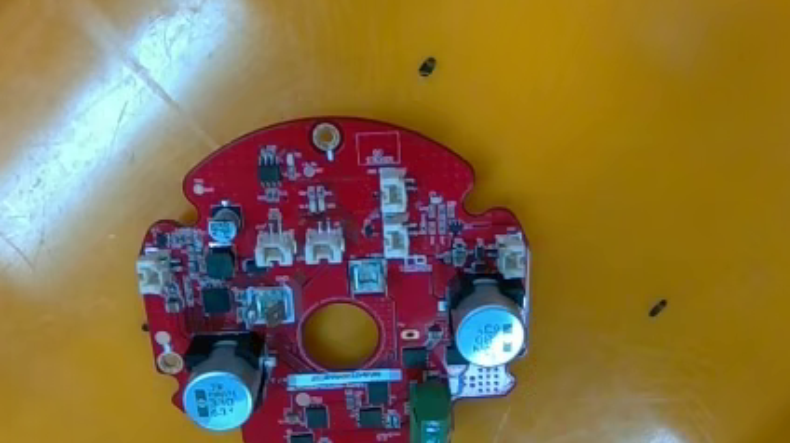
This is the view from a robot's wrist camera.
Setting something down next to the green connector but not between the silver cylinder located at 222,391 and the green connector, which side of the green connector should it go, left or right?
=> right
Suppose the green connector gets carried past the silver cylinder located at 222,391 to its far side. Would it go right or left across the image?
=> left
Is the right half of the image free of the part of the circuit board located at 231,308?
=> yes
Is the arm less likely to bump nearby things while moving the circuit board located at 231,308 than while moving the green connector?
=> no
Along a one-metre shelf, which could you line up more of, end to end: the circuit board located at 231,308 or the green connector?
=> the green connector
